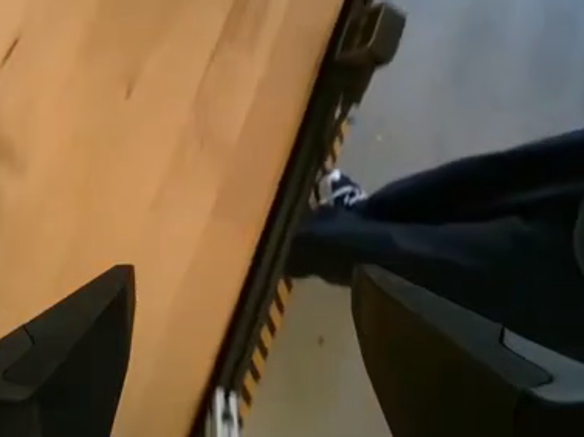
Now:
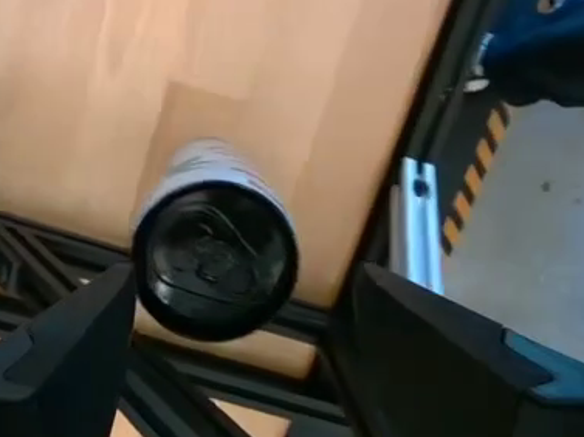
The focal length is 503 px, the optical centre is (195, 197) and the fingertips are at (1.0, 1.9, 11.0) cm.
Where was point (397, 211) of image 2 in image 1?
[210, 436]
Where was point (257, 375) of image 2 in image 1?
out of view
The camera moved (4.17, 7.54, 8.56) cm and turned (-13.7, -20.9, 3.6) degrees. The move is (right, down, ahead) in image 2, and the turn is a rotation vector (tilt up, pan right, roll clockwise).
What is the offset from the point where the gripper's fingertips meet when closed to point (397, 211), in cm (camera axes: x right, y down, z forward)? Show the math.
Match in image 1: (210, 436)
Lens distortion: small
Corrected for the turn = (210, 436) rotated by (13.7, 20.9, -3.6) degrees = (408, 306)
Shift in y = 306 − 211 = 95 px
Pixels from centre = 306 − 197 = 109 px
Depth = (focal length × move down − pixels from centre × move ahead) / shift = (503 × 7.54 − 109 × 8.56) / 95 = (3792.62 − 933.04) / 95 = 2859.58 / 95 = 30.1 cm
Right of the camera = (x − centre x) × depth / focal length = (397 − 195) × 30.1 / 503 = 12.1 cm
Down from the camera = (y − centre y) × depth / focal length = (211 − 197) × 30.1 / 503 = 0.8 cm
Offset = (right, down, depth) − fingertips = (12.1, 0.8, 30.1) − (1.0, 1.9, 11.0) = (11.1, -1.1, 19.1) cm
Between the fingers? no
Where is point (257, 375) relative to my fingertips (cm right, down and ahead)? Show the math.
Match in image 1: out of view, so can't triangulate
Depth by eye ≈ 32.1 cm
Right of the camera = (x − centre x) × depth / focal length = (257 − 195) × 32.1 / 503 = 4.0 cm
Down from the camera = (y − centre y) × depth / focal length = (375 − 197) × 32.1 / 503 = 11.4 cm
Offset = (right, down, depth) − fingertips = (4.0, 11.4, 32.1) − (1.0, 1.9, 11.0) = (3.0, 9.5, 21.1) cm
Between the fingers? no
